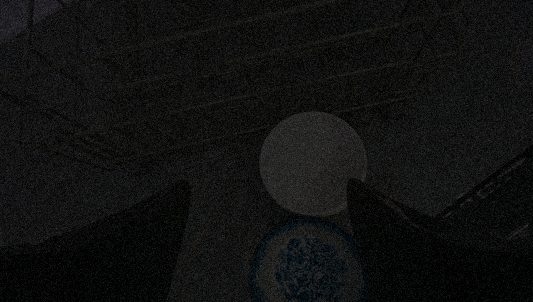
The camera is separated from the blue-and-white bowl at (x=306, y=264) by 30.8 cm.
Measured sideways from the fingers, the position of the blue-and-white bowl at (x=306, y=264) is 4.3 cm to the right.
